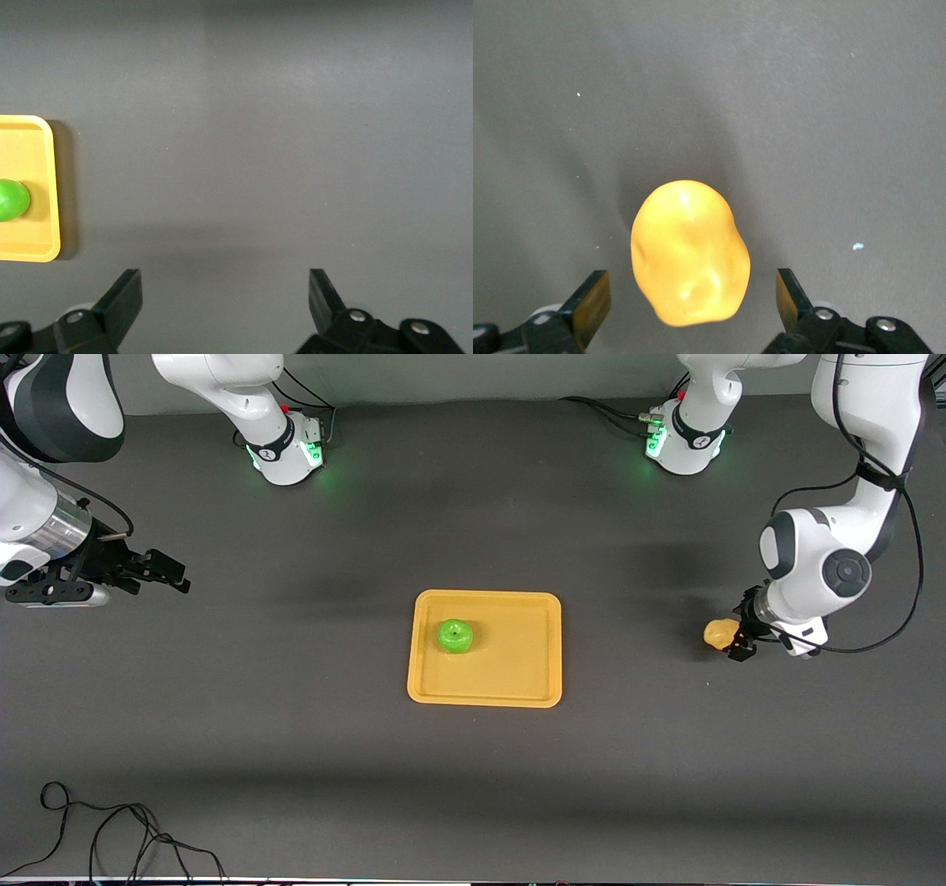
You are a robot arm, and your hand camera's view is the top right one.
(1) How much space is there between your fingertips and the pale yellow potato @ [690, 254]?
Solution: 2.7 cm
